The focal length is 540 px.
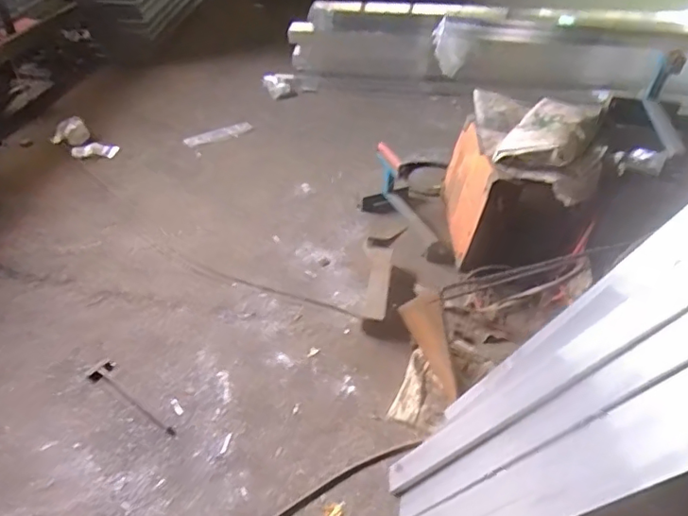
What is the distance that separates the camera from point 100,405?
162.4 centimetres

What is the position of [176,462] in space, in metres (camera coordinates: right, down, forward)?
(-0.486, 0.592, 1.530)

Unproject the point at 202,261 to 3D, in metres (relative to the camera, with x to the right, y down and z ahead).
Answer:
(-0.556, 0.013, 2.085)

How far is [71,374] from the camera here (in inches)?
66.49

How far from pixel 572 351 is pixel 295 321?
3.406 feet

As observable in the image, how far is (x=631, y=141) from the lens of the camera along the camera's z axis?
2.09 meters

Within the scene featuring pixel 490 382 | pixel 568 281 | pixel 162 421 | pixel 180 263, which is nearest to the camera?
pixel 490 382

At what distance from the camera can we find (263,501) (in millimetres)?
1452

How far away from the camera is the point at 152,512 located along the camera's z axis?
1438 mm

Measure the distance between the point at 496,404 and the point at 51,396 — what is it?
4.356ft

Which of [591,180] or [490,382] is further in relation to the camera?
[591,180]

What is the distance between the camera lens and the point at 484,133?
2038 mm

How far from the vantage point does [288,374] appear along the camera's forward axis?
1754 millimetres

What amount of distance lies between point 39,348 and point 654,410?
1.73 metres

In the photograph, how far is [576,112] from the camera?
2104 mm

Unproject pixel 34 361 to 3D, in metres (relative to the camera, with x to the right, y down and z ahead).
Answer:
(-1.012, 0.339, 1.700)

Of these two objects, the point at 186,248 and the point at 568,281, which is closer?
the point at 568,281

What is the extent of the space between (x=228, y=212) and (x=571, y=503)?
174.9cm

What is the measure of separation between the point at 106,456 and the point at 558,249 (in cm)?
160.1

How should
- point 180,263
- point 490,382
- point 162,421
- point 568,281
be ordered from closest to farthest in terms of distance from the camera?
point 490,382, point 162,421, point 568,281, point 180,263

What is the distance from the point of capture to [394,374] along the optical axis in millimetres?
1734

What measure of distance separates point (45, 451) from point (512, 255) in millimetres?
1638

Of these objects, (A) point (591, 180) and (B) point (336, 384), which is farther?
(A) point (591, 180)
